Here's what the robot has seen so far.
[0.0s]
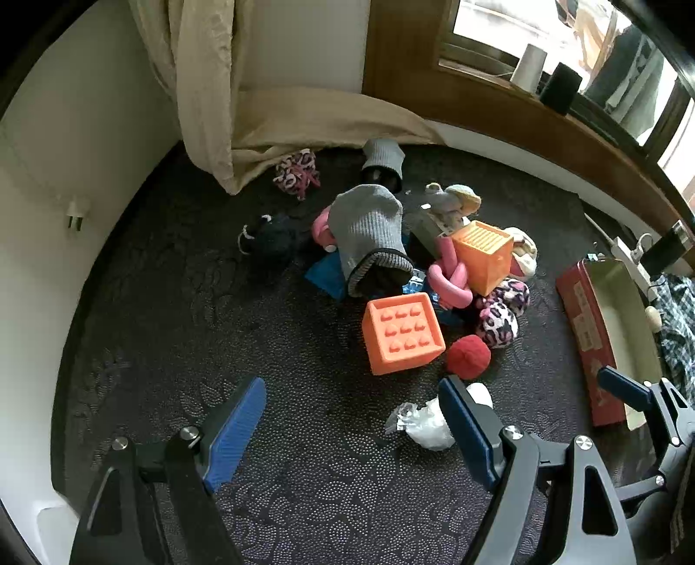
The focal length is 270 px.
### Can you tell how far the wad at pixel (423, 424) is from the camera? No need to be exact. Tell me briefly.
Its depth is about 198 mm.

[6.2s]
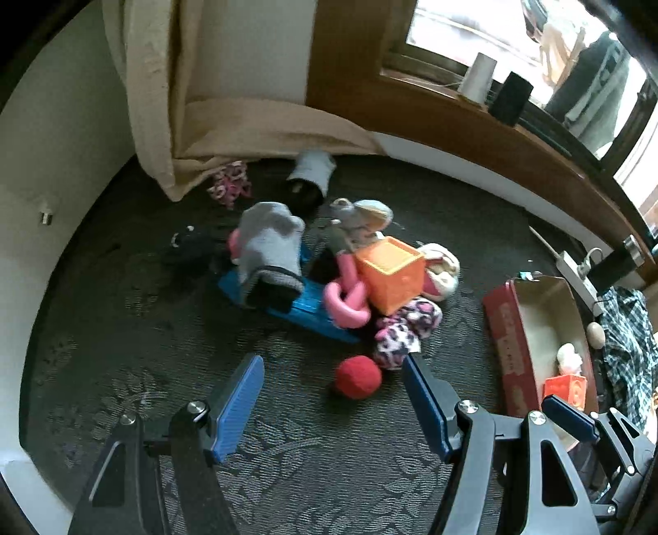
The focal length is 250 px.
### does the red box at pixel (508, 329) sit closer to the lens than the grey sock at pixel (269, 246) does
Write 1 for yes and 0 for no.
0

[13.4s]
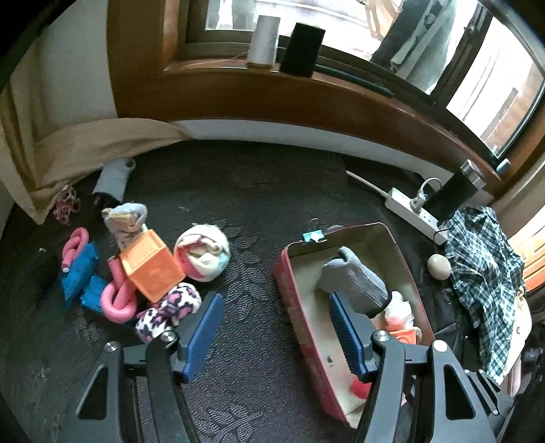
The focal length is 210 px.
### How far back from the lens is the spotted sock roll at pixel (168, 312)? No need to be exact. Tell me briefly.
About 190 mm from the camera.

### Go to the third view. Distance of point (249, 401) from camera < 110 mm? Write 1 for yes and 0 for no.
0

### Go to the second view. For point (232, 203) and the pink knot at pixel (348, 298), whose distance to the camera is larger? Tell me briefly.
Point (232, 203), I'd say.

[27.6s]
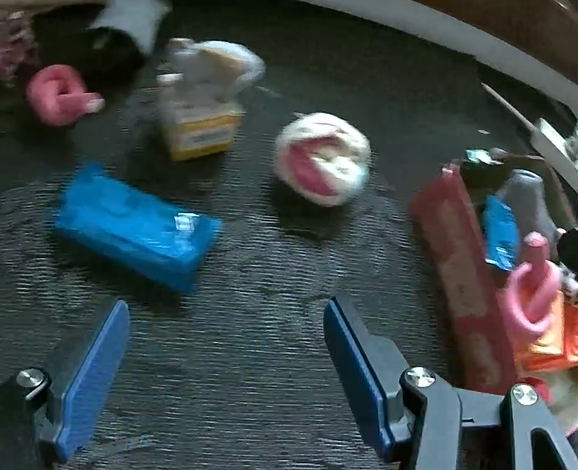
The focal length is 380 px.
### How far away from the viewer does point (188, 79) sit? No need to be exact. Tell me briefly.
About 223 mm.

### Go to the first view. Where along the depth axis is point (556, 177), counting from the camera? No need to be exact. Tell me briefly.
Roughly 404 mm.

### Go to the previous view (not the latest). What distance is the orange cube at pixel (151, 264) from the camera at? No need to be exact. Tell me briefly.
That's 188 mm.

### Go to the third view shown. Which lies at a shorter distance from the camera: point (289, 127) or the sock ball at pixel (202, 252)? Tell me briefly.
The sock ball at pixel (202, 252), it seems.

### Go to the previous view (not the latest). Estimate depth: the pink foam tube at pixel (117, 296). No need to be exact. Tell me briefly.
About 179 mm.

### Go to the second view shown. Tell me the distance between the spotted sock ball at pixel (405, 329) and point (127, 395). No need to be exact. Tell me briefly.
About 307 mm.

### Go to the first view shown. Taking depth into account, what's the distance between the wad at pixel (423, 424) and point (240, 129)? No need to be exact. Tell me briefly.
426 mm

